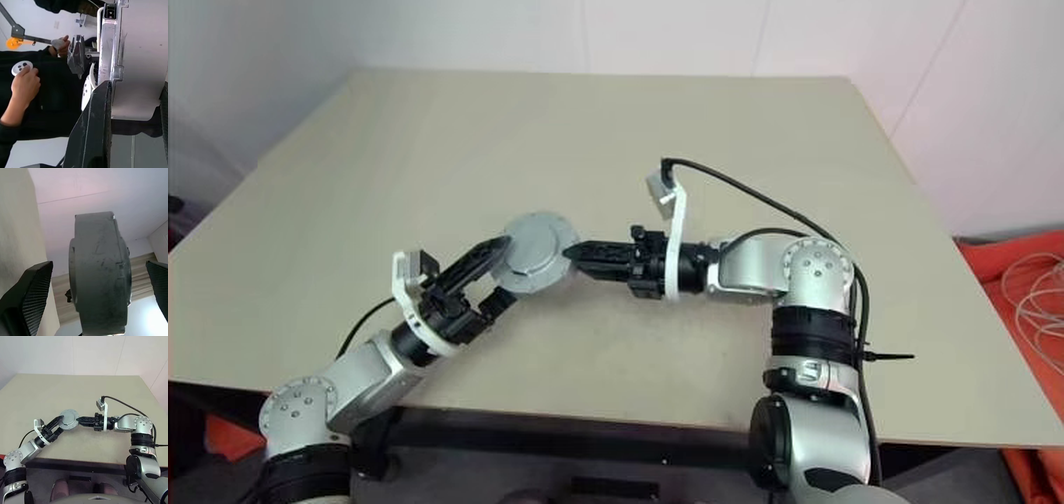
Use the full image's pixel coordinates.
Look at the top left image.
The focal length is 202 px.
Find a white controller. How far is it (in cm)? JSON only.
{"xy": [21, 68], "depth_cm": 68.5}
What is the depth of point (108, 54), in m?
0.100
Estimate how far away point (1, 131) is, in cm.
61.5
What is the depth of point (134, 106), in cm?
9.9
